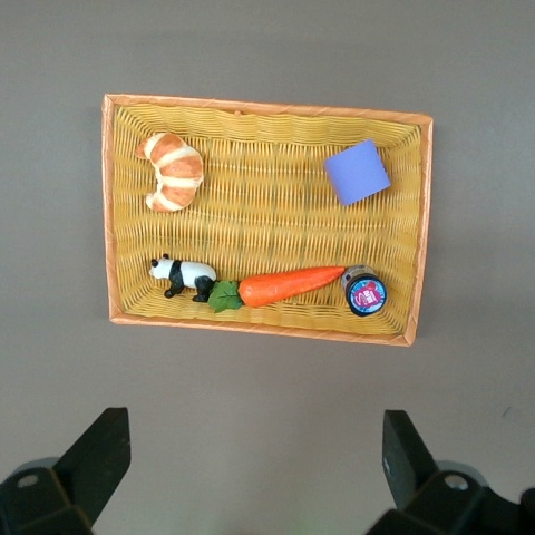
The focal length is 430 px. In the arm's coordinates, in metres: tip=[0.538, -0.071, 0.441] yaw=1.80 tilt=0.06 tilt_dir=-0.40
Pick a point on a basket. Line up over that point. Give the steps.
Basket: at (265, 212)
Going straight down, the gripper lands at: (286, 276)
Offset right in the image: about -0.027 m
Offset up in the image: about 0.085 m
Image right, in the arm's axes = (cos(yaw), sin(yaw)) = (cos(1.80), sin(1.80)) = (-0.227, 0.974)
Image up, in the arm's axes = (-sin(yaw), cos(yaw)) = (-0.974, -0.227)
Move = offset right * image right + offset up * image up = -0.027 * (-0.227, 0.974) + 0.085 * (-0.974, -0.227) = (-0.077, -0.046) m
Goal = tip + move = (0.538, -0.071) + (-0.077, -0.046) = (0.461, -0.117) m
Length of the move = sqrt((-0.077)^2 + (-0.046)^2) = 0.090 m
Lined up to begin with (within 0.02 m)? 0.090 >= 0.02, so no
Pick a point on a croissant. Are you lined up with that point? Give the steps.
Croissant: at (176, 162)
Going straight down, the gripper lands at: (286, 276)
Offset right in the image: about -0.133 m
Offset up in the image: about 0.149 m
Image right, in the arm's axes = (cos(yaw), sin(yaw)) = (cos(1.80), sin(1.80)) = (-0.227, 0.974)
Image up, in the arm's axes = (-sin(yaw), cos(yaw)) = (-0.974, -0.227)
Move = offset right * image right + offset up * image up = -0.133 * (-0.227, 0.974) + 0.149 * (-0.974, -0.227) = (-0.115, -0.163) m
Goal = tip + move = (0.538, -0.071) + (-0.115, -0.163) = (0.423, -0.234) m
Length of the move = sqrt((-0.115)^2 + (-0.163)^2) = 0.199 m
Lined up (within 0.02 m)? 0.199 >= 0.02, so no
